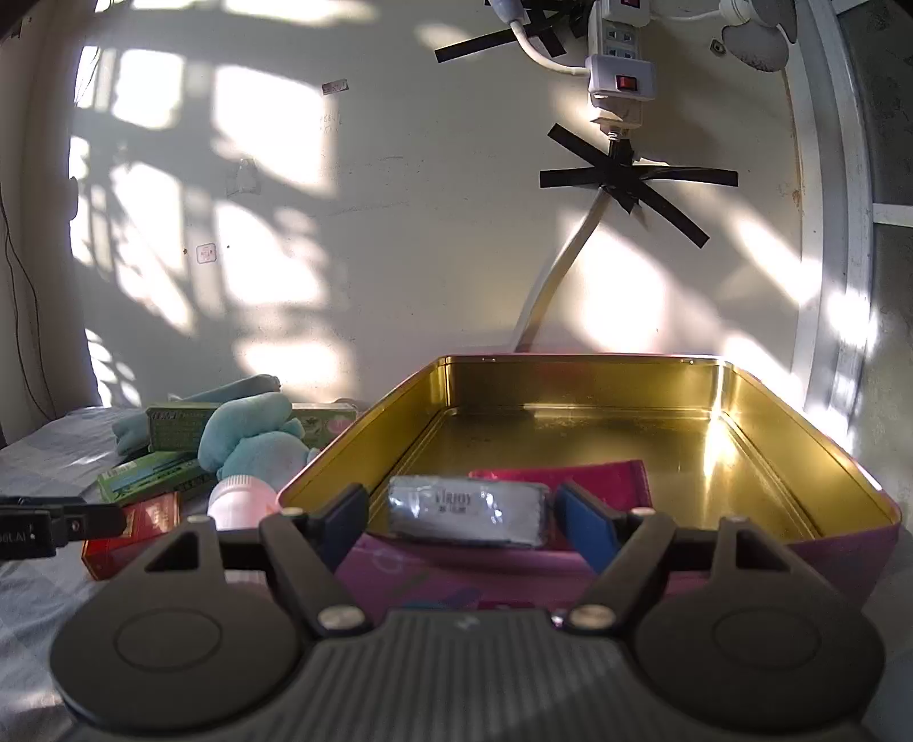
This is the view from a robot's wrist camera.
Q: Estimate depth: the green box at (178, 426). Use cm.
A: 30.4 centimeters.
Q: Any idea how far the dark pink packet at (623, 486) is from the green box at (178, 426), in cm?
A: 34.5 centimeters.
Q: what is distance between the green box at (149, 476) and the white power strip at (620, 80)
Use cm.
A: 54.6 centimeters.
